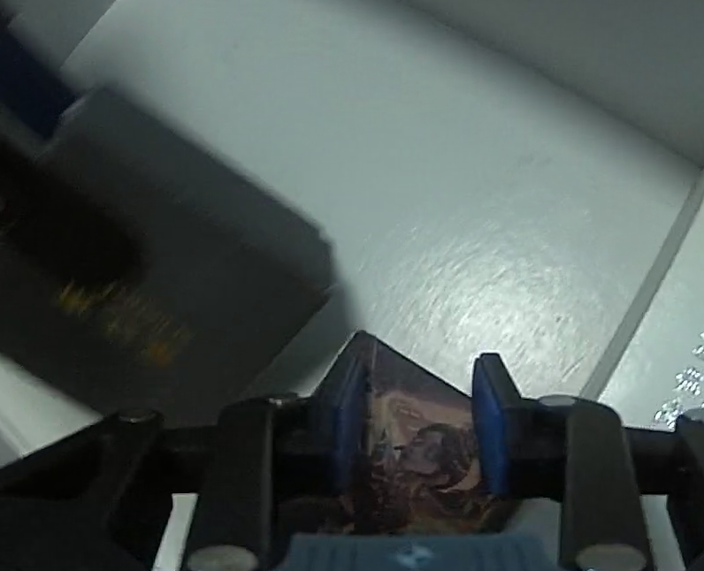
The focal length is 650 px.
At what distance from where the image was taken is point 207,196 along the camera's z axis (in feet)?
0.470

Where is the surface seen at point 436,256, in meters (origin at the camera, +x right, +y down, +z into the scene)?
(0.025, -0.009, 0.198)

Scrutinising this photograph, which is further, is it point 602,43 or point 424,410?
point 602,43

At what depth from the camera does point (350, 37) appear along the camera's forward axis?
218 millimetres

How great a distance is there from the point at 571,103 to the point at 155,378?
0.149m

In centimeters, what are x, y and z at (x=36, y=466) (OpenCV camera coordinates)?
(-4.0, 2.4, 7.6)

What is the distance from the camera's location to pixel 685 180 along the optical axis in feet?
0.610

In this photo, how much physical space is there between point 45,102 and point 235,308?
69 mm

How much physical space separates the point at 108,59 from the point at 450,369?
0.564 ft

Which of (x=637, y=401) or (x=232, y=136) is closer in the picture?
(x=637, y=401)

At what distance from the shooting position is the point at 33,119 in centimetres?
14.5

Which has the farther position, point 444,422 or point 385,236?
point 385,236

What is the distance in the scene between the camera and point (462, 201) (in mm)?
200

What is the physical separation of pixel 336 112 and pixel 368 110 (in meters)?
0.011

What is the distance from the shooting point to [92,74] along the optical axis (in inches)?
9.25

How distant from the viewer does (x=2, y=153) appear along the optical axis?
102 millimetres

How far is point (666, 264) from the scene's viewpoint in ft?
0.537

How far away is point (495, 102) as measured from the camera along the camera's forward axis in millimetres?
203

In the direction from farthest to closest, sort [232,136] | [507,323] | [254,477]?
[232,136] → [507,323] → [254,477]

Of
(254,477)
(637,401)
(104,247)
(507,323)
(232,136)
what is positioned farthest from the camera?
(232,136)

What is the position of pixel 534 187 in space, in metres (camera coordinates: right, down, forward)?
(0.056, -0.030, 0.196)

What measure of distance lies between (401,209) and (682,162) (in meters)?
0.091

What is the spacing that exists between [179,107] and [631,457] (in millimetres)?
193
